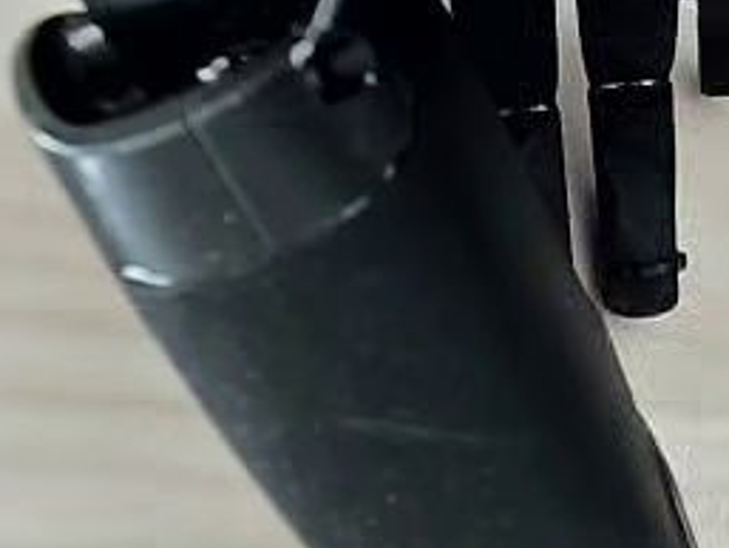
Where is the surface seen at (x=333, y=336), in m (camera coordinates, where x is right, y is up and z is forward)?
(-0.002, -0.004, 0.063)

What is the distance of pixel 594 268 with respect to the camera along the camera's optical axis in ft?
0.660

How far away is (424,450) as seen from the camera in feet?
0.226

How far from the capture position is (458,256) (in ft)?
0.206

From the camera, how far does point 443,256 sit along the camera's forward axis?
0.062 meters

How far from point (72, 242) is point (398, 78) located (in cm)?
10.4

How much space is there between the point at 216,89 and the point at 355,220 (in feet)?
0.040

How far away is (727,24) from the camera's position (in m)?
0.165

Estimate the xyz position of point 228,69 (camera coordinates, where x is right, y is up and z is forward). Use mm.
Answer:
(-8, 13, 56)

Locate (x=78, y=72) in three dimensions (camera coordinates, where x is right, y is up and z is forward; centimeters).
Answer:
(-2.0, 1.4, 6.4)

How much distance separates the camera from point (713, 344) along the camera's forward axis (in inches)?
8.21

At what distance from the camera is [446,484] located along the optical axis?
0.071 meters

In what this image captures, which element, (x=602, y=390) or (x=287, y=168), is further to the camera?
(x=602, y=390)

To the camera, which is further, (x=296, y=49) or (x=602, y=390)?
(x=602, y=390)

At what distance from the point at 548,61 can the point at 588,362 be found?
0.347 ft

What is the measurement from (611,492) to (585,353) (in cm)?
1.4

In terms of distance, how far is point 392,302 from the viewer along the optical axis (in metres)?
0.062

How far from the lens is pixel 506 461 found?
0.071 m
